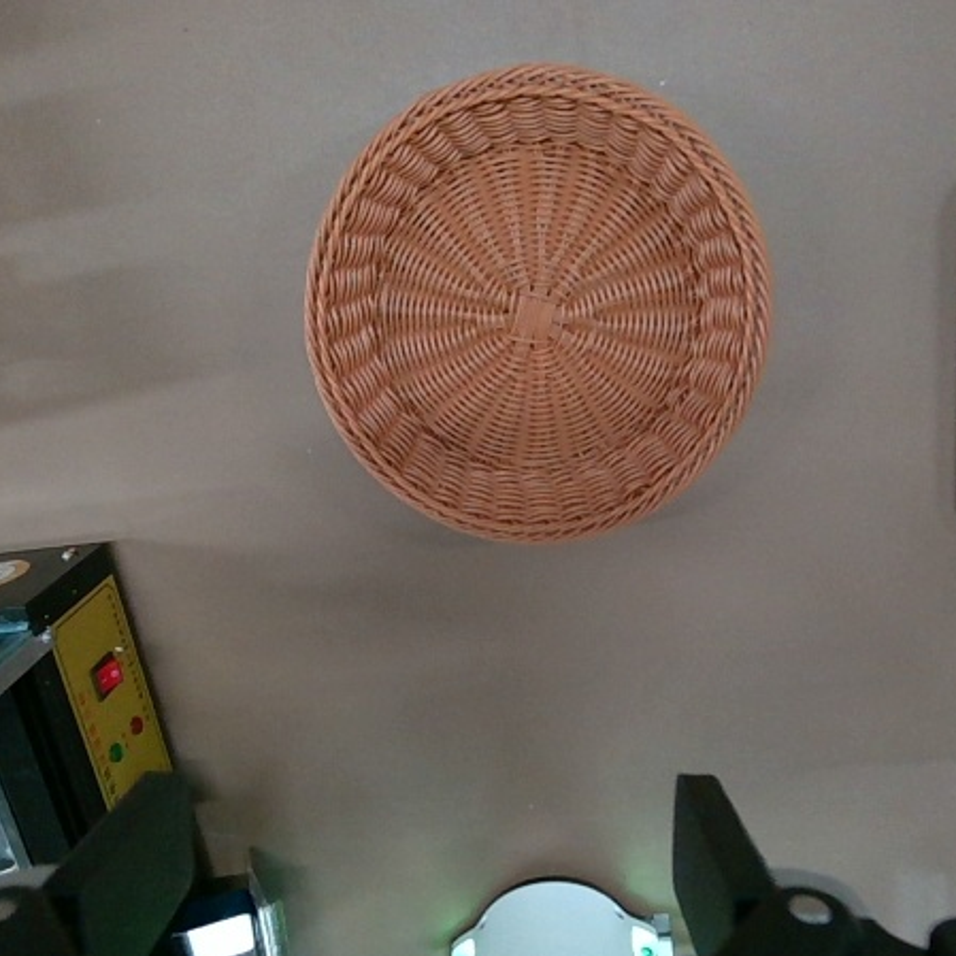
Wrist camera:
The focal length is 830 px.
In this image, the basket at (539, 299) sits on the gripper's right.
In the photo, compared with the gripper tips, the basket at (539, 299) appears higher.
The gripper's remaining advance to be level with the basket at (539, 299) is 42 centimetres.
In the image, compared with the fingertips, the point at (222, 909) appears lower.
